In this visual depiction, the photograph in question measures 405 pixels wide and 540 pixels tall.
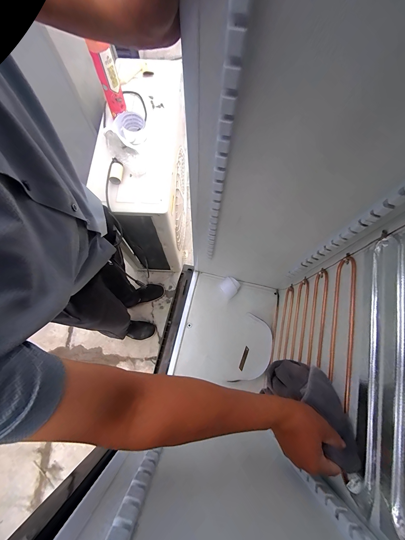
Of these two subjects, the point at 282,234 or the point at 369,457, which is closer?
the point at 369,457

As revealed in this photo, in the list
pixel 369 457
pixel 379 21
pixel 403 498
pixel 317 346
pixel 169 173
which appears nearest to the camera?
pixel 379 21

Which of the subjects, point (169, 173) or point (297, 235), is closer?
point (297, 235)

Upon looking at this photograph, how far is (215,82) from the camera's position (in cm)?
27.2

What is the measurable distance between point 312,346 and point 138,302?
1021mm

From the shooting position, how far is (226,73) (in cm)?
25.7

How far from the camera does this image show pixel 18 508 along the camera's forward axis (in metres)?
1.084

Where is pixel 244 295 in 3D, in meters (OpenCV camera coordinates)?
(0.190, 0.116, 1.036)

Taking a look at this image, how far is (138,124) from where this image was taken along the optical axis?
0.874 metres

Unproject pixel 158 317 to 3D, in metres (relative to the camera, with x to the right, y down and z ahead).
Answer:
(-0.268, 0.287, 1.383)

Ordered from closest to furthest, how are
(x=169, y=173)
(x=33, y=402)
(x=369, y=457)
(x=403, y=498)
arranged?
(x=33, y=402) → (x=403, y=498) → (x=369, y=457) → (x=169, y=173)

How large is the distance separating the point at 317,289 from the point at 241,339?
1.485 feet

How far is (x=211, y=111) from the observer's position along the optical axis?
30.8 cm

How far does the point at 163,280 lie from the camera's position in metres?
1.429

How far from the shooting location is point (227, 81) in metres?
0.266

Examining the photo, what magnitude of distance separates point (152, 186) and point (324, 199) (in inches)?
23.01

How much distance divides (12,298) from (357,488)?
57.4 cm

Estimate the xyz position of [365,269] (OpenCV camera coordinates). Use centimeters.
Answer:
(34.7, -0.2, 48.4)

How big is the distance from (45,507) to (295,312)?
749 mm

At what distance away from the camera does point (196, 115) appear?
33.0 cm

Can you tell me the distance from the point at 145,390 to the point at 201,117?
0.390m

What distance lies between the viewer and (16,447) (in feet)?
3.826

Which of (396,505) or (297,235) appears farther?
(297,235)
